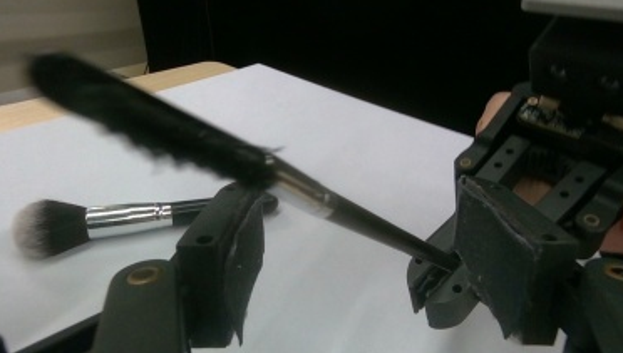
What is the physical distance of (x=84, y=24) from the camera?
143.2 centimetres

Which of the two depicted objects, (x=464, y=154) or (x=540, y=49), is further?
(x=464, y=154)

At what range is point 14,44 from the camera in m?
1.264

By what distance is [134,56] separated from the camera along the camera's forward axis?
5.526 ft

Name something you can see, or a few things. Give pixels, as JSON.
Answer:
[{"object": "dark brush", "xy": [149, 126]}, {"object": "black brush", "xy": [221, 156]}]

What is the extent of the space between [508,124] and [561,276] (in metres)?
0.123

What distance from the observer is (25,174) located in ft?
0.944

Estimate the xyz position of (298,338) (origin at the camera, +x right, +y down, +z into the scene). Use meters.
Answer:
(-0.007, 0.092, 0.204)

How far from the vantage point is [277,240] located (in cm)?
26.7

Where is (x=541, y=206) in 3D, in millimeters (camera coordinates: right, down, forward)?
(89, 12, 137)

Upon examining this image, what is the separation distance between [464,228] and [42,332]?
21.1 cm

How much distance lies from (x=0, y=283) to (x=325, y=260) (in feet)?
0.623

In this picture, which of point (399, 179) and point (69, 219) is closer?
point (69, 219)

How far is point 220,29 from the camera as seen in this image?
1.358m

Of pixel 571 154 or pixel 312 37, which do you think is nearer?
pixel 571 154

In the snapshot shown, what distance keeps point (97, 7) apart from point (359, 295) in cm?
166.6

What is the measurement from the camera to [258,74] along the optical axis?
55.5cm

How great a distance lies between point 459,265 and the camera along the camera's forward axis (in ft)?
0.427
